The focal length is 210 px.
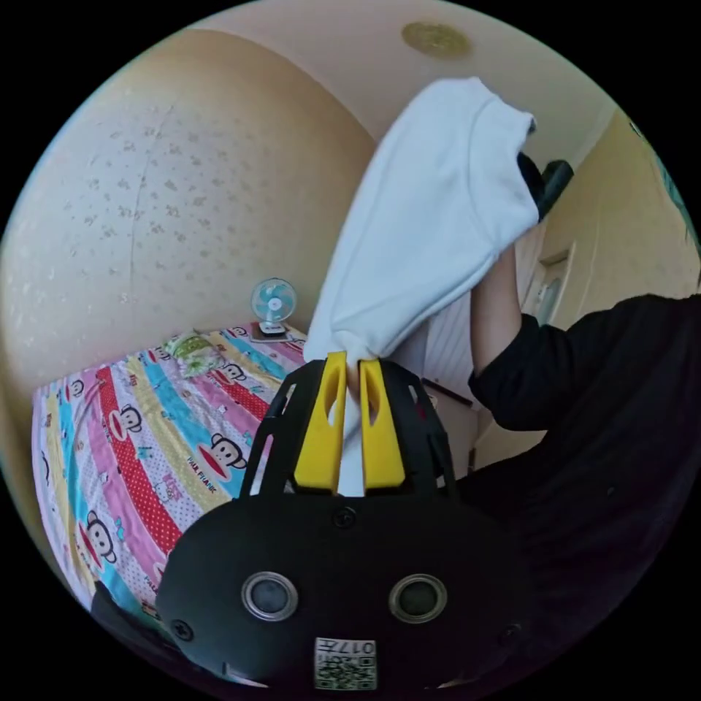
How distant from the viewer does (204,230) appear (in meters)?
1.002

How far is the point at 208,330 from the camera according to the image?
4.600 ft

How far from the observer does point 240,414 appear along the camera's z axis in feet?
2.963

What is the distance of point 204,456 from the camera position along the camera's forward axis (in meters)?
0.653

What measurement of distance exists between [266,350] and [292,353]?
20.0 centimetres

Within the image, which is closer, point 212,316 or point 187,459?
point 187,459

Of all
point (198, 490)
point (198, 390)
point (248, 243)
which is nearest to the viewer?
point (198, 490)

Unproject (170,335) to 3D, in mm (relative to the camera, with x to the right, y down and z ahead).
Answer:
(-1344, -173, 1146)

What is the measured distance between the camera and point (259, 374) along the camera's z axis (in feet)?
3.924

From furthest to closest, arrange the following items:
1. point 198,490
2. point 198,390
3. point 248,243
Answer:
point 248,243 > point 198,390 > point 198,490

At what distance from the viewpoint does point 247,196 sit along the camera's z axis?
3.593 feet

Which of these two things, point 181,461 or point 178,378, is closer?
point 181,461

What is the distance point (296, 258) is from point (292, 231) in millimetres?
262

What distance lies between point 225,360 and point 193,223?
0.956 meters

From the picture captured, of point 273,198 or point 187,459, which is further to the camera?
point 273,198

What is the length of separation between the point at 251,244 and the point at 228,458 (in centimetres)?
148.6

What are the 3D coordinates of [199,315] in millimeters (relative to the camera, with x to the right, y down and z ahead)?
(-1176, -330, 1293)

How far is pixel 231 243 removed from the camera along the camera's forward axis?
122.2 cm

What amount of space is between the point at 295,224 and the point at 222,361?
1.299 m

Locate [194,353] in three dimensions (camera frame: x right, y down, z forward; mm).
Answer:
(-1025, -39, 1093)

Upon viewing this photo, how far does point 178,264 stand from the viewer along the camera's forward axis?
0.981 meters

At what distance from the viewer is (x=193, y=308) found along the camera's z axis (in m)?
1.229

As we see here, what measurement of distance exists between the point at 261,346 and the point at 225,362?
334mm
